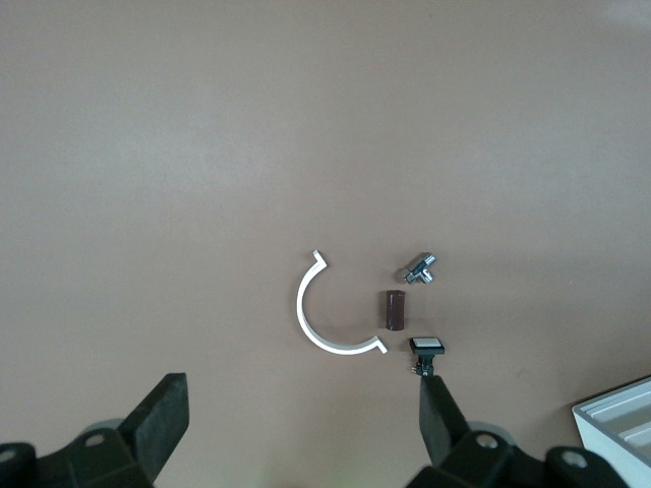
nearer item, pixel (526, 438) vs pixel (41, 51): Pixel (41, 51)
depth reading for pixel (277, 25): 0.590 m
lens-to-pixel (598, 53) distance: 0.616 m
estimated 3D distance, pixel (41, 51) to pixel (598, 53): 0.852 m
